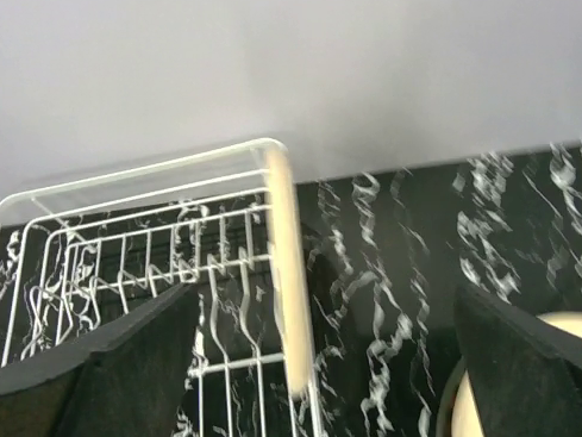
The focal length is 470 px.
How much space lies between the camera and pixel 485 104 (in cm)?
44.4

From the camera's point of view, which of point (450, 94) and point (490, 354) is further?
point (450, 94)

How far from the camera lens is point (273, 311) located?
499 mm

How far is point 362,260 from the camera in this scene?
0.500m

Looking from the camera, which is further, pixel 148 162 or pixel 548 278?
pixel 148 162

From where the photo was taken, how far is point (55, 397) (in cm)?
7.6

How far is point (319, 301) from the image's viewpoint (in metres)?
0.492

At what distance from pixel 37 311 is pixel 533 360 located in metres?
0.597

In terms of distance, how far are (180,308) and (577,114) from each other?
1.583 ft

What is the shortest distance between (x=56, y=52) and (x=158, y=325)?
1.105ft

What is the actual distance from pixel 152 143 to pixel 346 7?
9.52 inches

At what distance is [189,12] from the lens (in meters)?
0.349

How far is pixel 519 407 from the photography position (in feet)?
0.314

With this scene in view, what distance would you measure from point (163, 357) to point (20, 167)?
477 millimetres

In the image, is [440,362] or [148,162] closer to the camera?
[440,362]

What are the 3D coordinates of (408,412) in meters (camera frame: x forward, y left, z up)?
(0.423, -0.111, -0.182)

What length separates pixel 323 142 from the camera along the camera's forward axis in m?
0.492

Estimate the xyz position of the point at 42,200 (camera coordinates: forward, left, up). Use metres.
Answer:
(0.566, 0.288, 0.020)

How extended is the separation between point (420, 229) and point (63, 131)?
0.373 metres

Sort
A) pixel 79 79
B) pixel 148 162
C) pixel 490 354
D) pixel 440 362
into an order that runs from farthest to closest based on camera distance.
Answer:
1. pixel 148 162
2. pixel 440 362
3. pixel 79 79
4. pixel 490 354

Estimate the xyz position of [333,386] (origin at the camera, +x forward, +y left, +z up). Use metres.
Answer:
(0.450, -0.042, -0.165)

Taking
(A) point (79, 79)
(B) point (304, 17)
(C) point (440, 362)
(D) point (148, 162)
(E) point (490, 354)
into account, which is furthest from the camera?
(D) point (148, 162)

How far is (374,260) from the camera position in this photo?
1.631 feet
